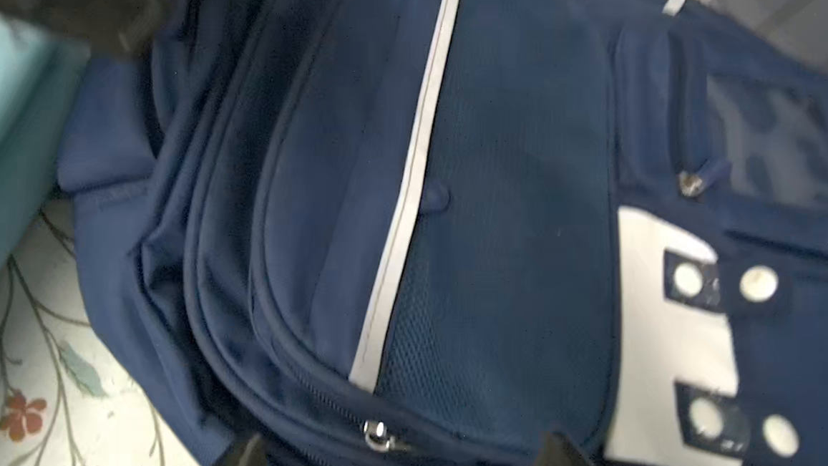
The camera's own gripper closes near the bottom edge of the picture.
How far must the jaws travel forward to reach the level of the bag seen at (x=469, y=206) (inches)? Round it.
~5 in.
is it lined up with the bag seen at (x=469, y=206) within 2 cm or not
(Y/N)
N.
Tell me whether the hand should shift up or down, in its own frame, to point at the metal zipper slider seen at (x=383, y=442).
Down.
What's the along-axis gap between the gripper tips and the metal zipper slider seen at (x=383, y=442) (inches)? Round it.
~2 in.
